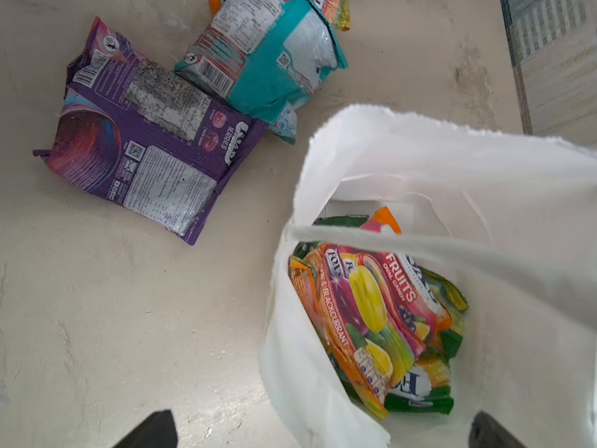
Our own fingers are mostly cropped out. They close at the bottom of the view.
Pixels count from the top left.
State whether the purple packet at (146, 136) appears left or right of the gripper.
left
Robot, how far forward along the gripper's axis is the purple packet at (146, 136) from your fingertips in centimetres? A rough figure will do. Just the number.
21
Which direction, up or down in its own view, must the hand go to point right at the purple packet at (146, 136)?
up
